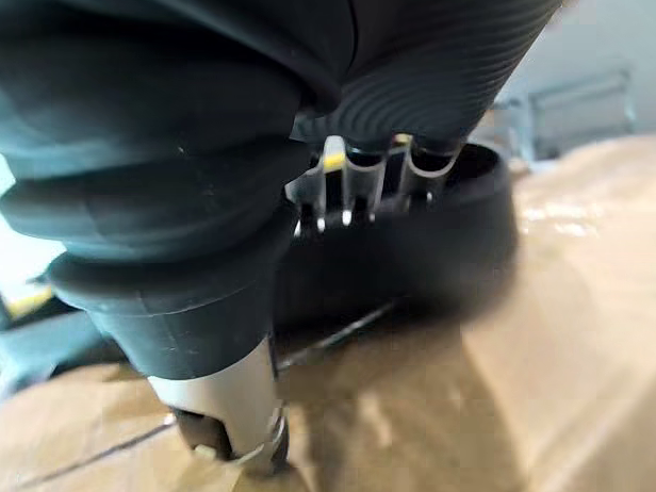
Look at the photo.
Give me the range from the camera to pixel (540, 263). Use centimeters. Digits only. 16.8
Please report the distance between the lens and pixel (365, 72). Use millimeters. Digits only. 70
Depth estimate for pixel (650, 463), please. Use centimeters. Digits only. 9.0
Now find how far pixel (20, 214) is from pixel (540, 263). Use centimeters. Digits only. 19.5
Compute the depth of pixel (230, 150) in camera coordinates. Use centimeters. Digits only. 5.2
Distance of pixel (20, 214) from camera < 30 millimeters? No.
